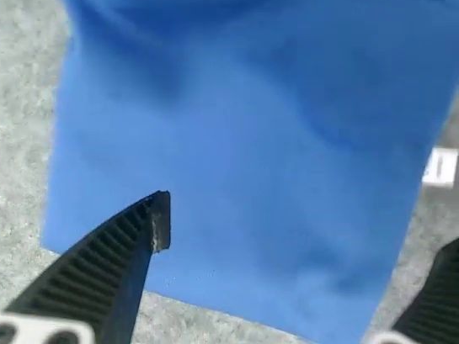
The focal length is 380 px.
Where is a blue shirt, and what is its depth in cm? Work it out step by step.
Pixel: (240, 108)
Opposite edges: (55, 121), (433, 144)
Size in the image = √((433 − 55)² + (144 − 121)²) = 379 px
Physical size ≈ 16.5 cm
Depth = focal length × physical size ÷ size in the image = 380 × 16.5 ÷ 379 = 16.5 cm
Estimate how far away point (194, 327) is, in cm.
20.6
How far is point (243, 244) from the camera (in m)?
0.185
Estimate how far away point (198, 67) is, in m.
0.161
